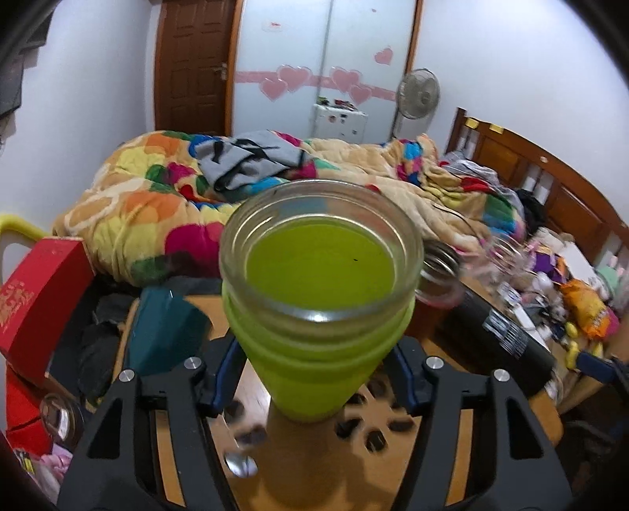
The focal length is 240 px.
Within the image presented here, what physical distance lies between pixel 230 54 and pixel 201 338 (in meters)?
2.041

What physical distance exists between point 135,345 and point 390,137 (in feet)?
7.726

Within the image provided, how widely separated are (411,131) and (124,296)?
2.272m

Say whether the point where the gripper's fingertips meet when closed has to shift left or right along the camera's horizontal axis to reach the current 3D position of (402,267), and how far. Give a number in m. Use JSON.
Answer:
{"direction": "right", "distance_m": 0.027}

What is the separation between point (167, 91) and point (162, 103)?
0.487 feet

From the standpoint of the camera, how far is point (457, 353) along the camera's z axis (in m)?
0.235

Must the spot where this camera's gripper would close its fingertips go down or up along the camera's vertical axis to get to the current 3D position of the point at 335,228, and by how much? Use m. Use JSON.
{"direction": "up", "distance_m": 0.044}

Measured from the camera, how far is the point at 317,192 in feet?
0.288

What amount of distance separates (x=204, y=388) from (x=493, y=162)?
1.607 m

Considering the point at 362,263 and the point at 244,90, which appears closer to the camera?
the point at 362,263

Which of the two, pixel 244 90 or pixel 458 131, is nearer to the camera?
pixel 458 131

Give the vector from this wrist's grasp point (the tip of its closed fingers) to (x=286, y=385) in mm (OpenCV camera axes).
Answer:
(-12, 20, -40)

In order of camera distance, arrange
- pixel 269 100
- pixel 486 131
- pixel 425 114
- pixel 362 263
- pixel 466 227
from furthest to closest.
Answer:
pixel 269 100
pixel 425 114
pixel 486 131
pixel 466 227
pixel 362 263

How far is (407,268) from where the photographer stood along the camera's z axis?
0.227 ft

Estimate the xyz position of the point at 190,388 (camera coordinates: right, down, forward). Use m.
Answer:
(-0.040, 0.043, 0.062)

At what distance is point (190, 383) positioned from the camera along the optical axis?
0.209 feet

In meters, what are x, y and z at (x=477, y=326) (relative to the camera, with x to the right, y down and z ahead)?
(0.173, 0.077, 0.208)

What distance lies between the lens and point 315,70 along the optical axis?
1570 millimetres

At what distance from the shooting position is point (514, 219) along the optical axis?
609 mm

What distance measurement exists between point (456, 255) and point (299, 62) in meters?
2.068

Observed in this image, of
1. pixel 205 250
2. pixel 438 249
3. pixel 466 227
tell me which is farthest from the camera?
pixel 466 227

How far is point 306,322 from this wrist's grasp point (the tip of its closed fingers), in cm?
7.3

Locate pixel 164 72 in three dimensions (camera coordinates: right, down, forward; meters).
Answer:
(-1.552, -1.879, 1.586)

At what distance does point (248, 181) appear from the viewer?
23.35 inches

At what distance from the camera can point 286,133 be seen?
1889mm

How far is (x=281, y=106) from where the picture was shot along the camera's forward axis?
1733 millimetres

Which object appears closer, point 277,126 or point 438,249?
point 438,249
